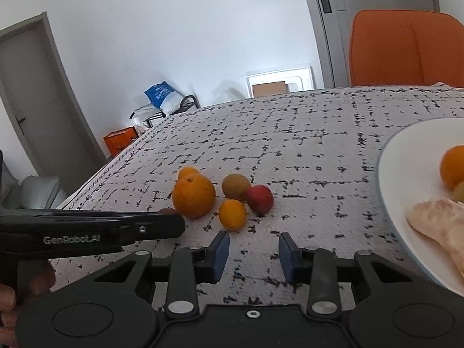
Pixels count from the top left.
The estimated width of the small orange located at (x=232, y=212) is 0.022 m.
The round white ceramic plate located at (x=409, y=180) sits 0.160 m from the camera.
Relative to the camera, the small orange located at (x=232, y=212) sits at a depth of 0.192 m.
